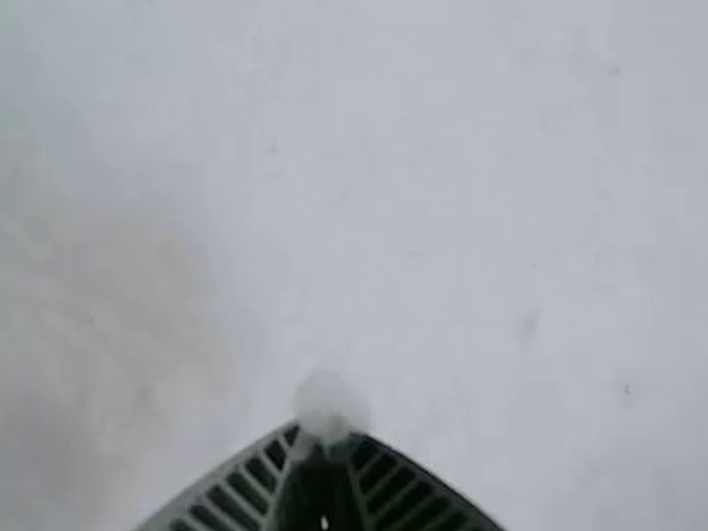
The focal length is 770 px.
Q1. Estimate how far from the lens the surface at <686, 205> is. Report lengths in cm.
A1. 21.0

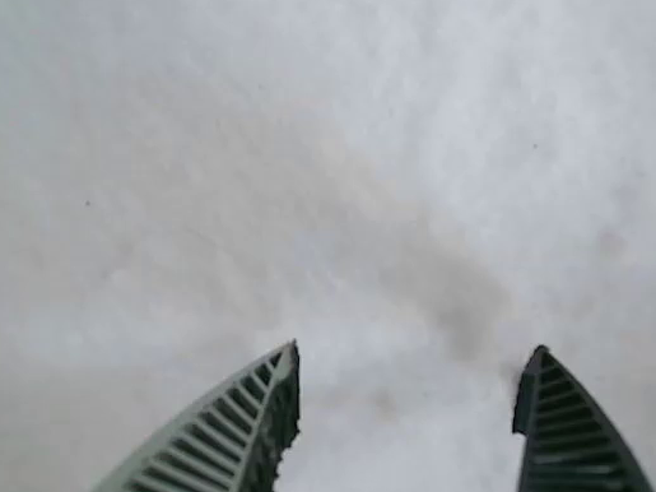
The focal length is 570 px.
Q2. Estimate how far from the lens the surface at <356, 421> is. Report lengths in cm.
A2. 13.9

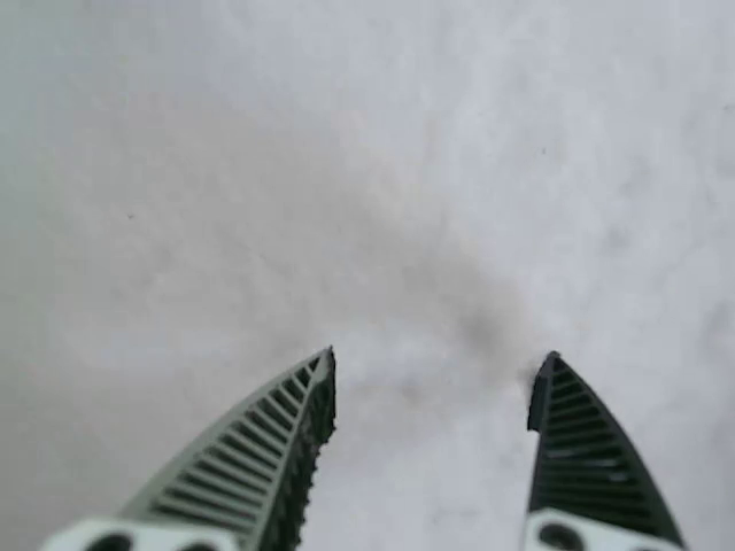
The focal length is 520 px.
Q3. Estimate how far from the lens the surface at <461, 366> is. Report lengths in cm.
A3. 13.4

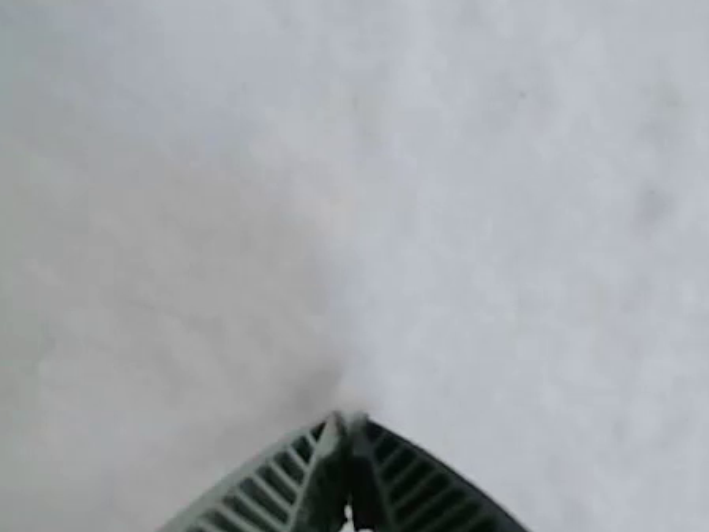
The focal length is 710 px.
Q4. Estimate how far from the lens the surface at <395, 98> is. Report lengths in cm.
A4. 12.0

